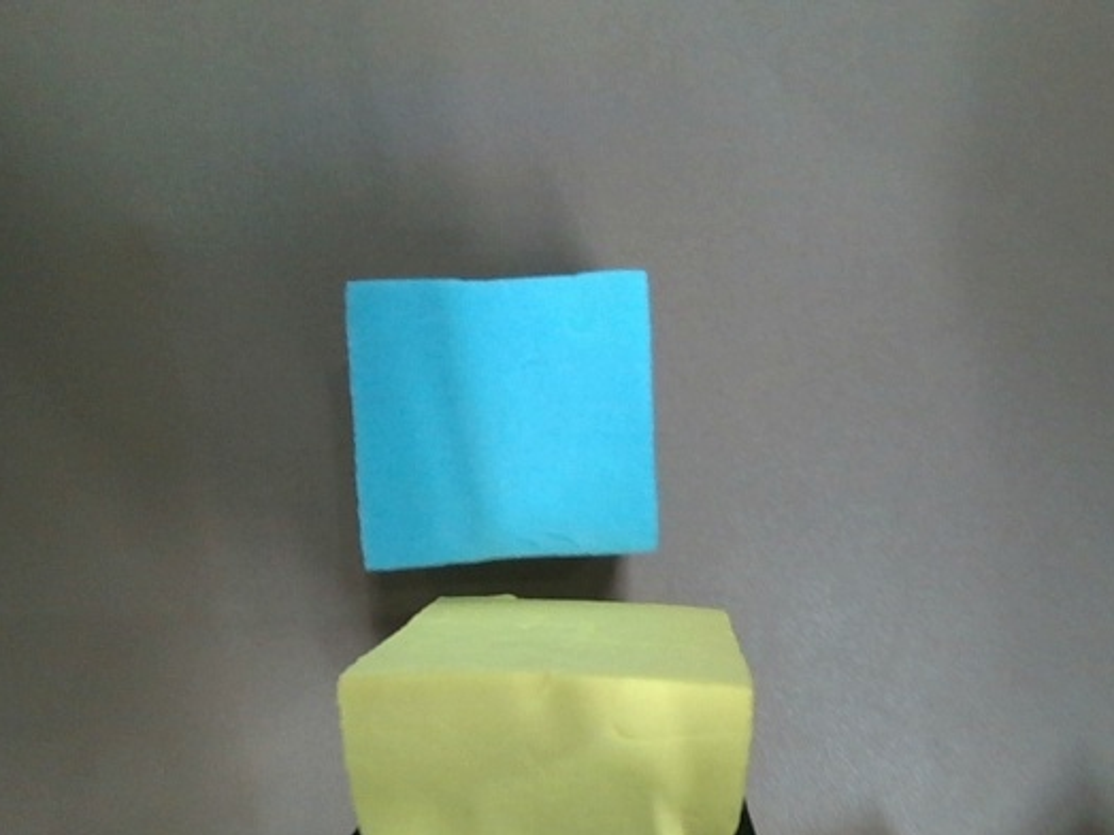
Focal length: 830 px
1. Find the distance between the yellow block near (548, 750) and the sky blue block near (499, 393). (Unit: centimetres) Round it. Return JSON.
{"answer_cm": 8}
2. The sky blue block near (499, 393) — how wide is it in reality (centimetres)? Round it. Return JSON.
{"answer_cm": 6}
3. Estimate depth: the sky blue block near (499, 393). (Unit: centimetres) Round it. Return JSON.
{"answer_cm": 17}
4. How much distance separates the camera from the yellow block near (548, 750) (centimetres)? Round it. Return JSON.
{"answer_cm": 12}
